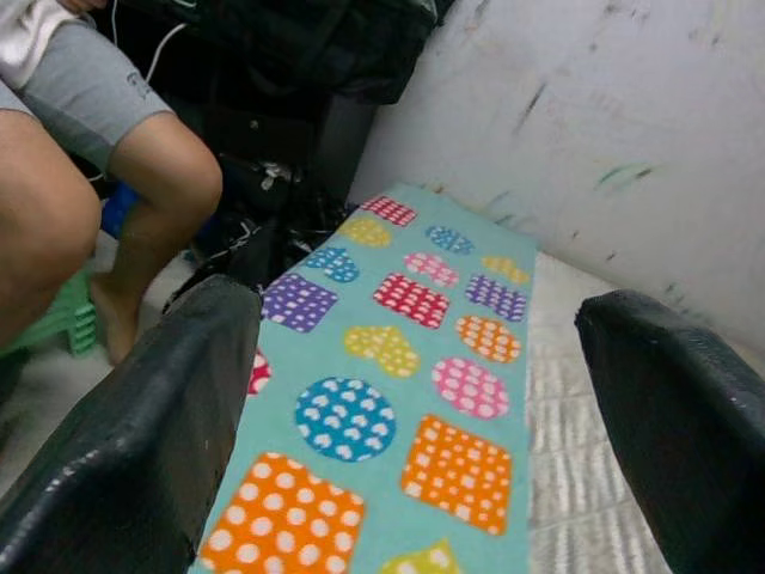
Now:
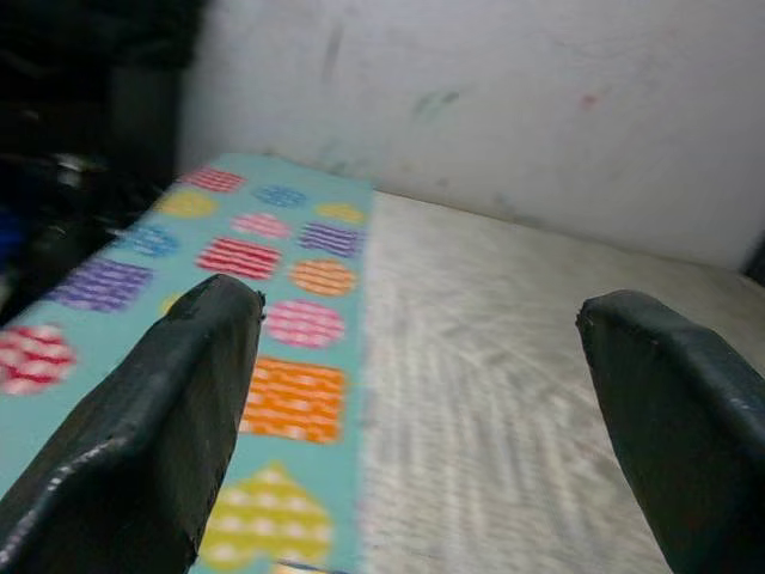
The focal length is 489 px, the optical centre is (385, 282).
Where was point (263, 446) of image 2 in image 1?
[432, 520]
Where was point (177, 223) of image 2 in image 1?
[358, 250]
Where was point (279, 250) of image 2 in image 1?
[448, 299]
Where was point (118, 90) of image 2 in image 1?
[333, 116]
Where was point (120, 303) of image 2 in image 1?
[310, 325]
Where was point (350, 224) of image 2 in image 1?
[515, 283]
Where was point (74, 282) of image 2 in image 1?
[276, 296]
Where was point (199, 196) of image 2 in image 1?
[377, 225]
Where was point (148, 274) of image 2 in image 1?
[333, 299]
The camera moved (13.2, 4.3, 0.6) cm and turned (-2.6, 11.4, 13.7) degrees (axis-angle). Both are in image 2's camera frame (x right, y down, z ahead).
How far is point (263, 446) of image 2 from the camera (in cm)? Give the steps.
Match in image 1: (432, 520)
Lens distortion: small
With the camera's turn undone = (432, 520) rotated by (2.6, -11.4, -13.7) degrees = (386, 485)
Disparity in x = 386 − 263 = 123 px
Pixels from centre = 386 − 385 = 1 px
Depth = (focal length × move right − pixels from centre × move ahead) / disparity = (489 × 13.2 − 1 × 0.6) / 123 = (6454.8 − 0.6) / 123 = 6454.2 / 123 = 52.5 cm
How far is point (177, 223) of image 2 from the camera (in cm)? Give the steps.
Match in image 1: (358, 250)
Lens distortion: small
With the camera's turn undone = (358, 250) rotated by (2.6, -11.4, -13.7) degrees = (249, 246)
Disparity in x = 249 − 177 = 72 px
Pixels from centre = 249 − 385 = -136 px
Depth = (focal length × move right − pixels from centre × move ahead) / disparity = (489 × 13.2 − (-136) × 0.6) / 72 = (6454.8 − (-81.6)) / 72 = 6536.4 / 72 = 90.8 cm
